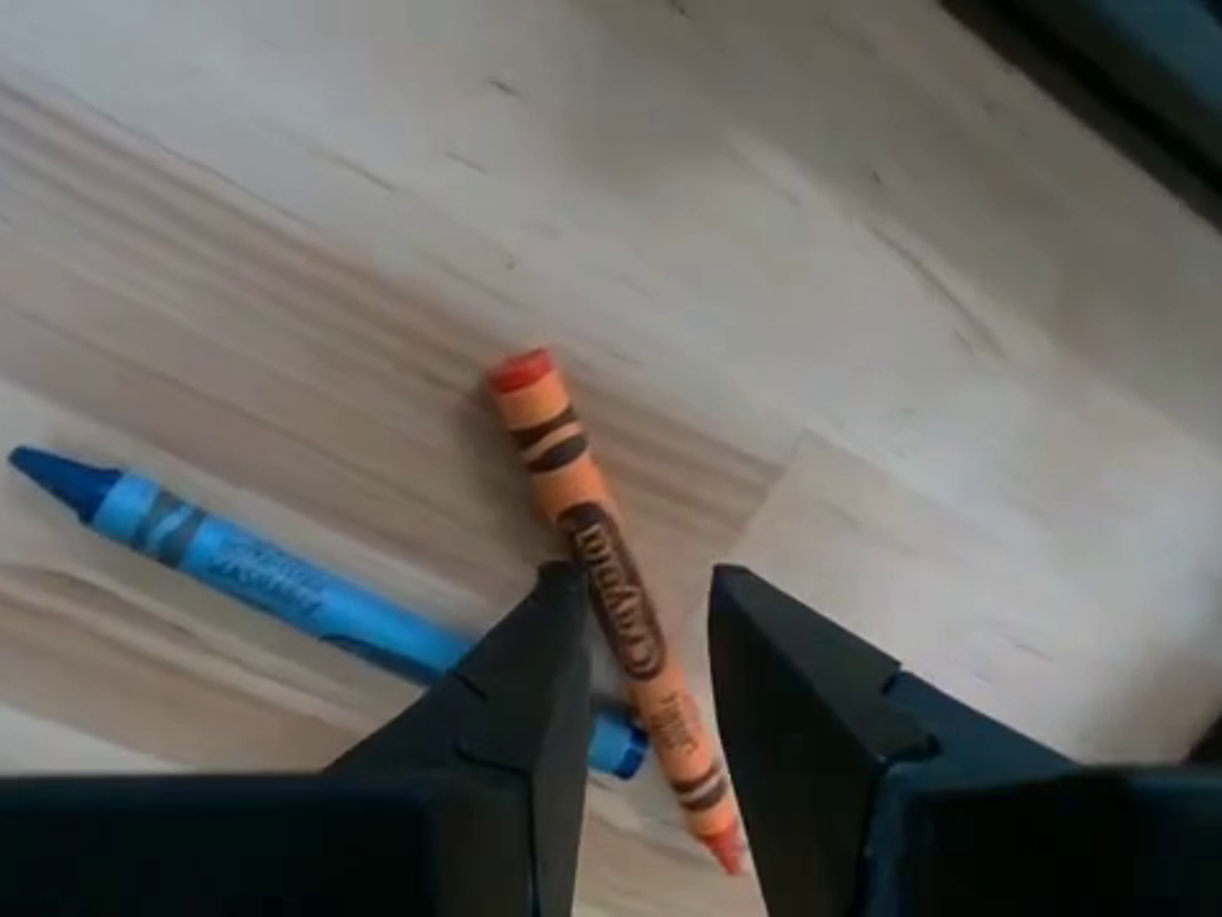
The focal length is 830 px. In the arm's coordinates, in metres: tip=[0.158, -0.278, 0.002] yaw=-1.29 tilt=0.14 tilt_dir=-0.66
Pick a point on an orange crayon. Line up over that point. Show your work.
Orange crayon: at (530, 390)
Spot straight below the gripper: (653, 576)
Gap right in the image ≈ -0.017 m
Gap up in the image ≈ 0.027 m
Image right, in the arm's axes = (cos(yaw), sin(yaw)) = (cos(-1.29), sin(-1.29)) = (0.277, -0.961)
Image up, in the arm's axes = (-sin(yaw), cos(yaw)) = (0.961, 0.277)
Move = gap right × image right + gap up × image up = -0.017 × (0.277, -0.961) + 0.027 × (0.961, 0.277) = (0.021, 0.024) m
Target = tip + move = (0.158, -0.278) + (0.021, 0.024) = (0.179, -0.254) m
Distance to move = √(0.021² + 0.024²) = 0.032 m
Lined up already (within 0.02 m)? 0.032 ≥ 0.02, so no
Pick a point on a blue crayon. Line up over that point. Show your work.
Blue crayon: at (123, 505)
Spot straight below the gripper: (653, 576)
Gap right in the image ≈ -0.067 m
Gap up in the image ≈ 0.014 m
Image right, in the arm's axes = (cos(yaw), sin(yaw)) = (cos(-1.29), sin(-1.29)) = (0.277, -0.961)
Image up, in the arm's axes = (-sin(yaw), cos(yaw)) = (0.961, 0.277)
Move = gap right × image right + gap up × image up = -0.067 × (0.277, -0.961) + 0.014 × (0.961, 0.277) = (-0.005, 0.068) m
Target = tip + move = (0.158, -0.278) + (-0.005, 0.068) = (0.153, -0.210) m
Distance to move = √((-0.005)² + 0.068²) = 0.068 m
Lined up already (within 0.02 m)? 0.068 ≥ 0.02, so no
